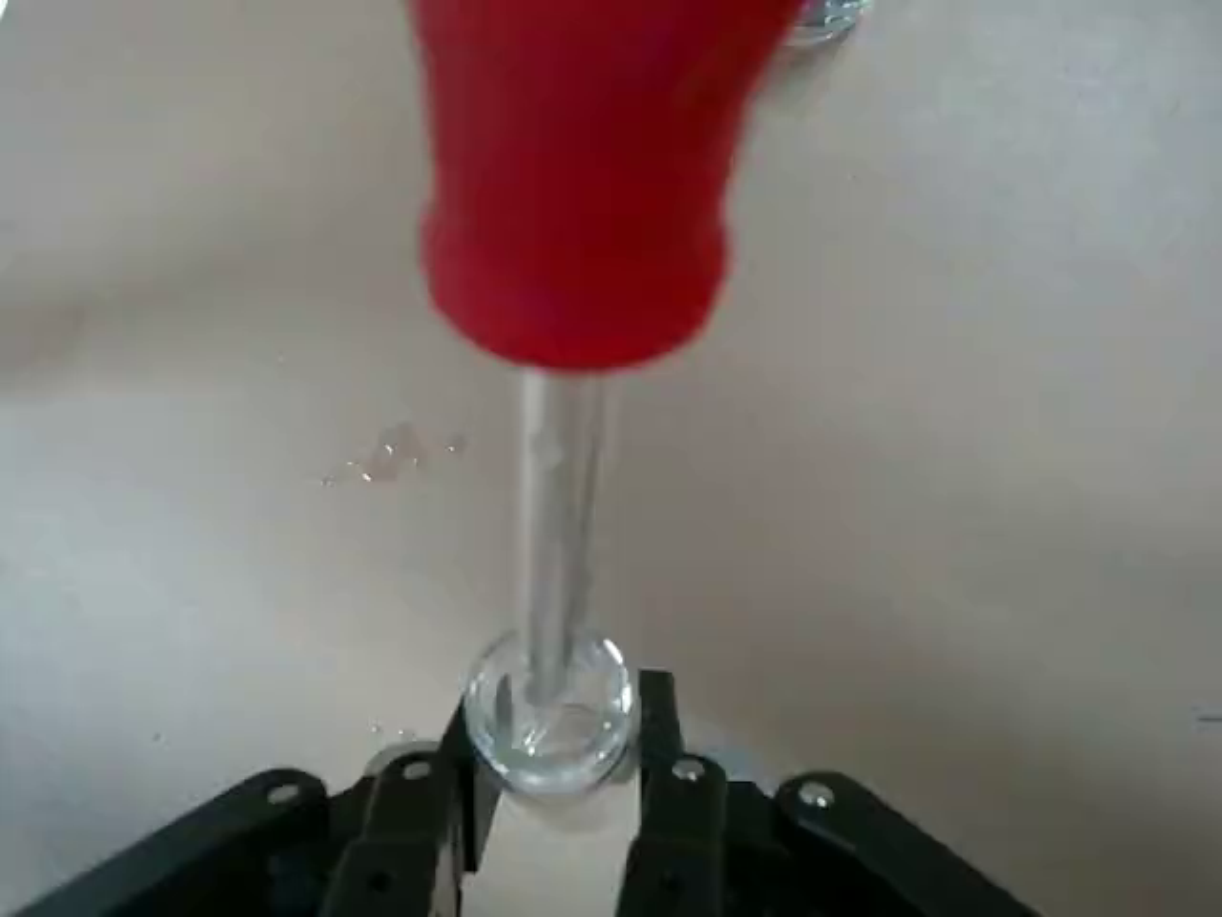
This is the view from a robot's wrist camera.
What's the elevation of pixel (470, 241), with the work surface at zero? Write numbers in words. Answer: twenty-four centimetres
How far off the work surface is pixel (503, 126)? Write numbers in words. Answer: twenty-five centimetres
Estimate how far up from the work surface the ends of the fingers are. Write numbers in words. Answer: sixteen centimetres
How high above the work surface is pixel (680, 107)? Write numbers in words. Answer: twenty-five centimetres
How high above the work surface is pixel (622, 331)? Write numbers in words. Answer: twenty-four centimetres
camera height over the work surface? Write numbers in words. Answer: thirty-two centimetres
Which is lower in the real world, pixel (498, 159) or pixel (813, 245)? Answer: pixel (813, 245)
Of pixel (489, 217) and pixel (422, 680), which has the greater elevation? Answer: pixel (489, 217)
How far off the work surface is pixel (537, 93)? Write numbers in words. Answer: twenty-six centimetres
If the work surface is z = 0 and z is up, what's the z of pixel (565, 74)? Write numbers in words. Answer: twenty-six centimetres
